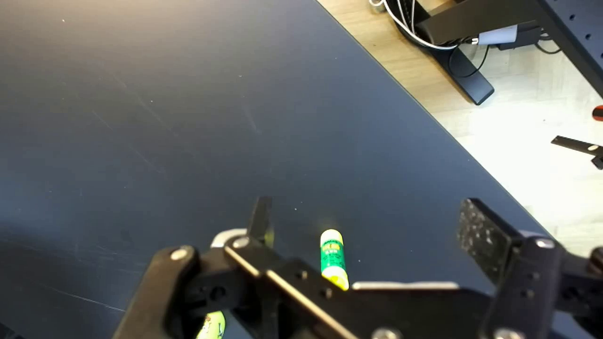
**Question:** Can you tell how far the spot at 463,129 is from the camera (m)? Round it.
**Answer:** 1.16 m.

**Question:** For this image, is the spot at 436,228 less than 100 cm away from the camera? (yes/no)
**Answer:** Yes.

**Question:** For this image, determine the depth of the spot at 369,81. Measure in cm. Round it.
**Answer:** 43 cm.

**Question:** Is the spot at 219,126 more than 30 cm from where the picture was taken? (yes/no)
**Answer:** Yes.

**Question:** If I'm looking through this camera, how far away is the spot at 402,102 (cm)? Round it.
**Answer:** 43 cm.

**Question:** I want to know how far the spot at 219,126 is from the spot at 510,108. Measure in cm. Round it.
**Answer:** 106 cm.

